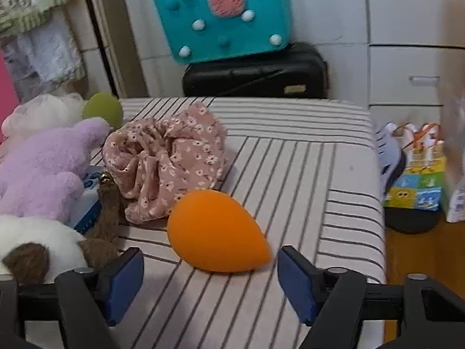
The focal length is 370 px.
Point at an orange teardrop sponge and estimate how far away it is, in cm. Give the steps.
Position in the image: (214, 238)
Opposite edges: (179, 199), (251, 272)
Size in pixels = √((251 − 179)² + (272 − 199)²) = 103 px
Actual size ≈ 5.1 cm
Depth = focal length × actual size ÷ size in pixels = 370 × 5.1 ÷ 103 = 18.3 cm
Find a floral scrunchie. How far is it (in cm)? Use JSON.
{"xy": [165, 162], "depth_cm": 22.0}
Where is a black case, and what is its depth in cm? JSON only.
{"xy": [255, 74], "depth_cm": 81.5}
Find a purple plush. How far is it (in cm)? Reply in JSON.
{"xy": [43, 172], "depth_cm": 20.2}
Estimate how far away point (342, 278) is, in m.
0.090
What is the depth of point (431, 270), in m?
0.861
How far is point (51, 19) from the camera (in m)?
1.114
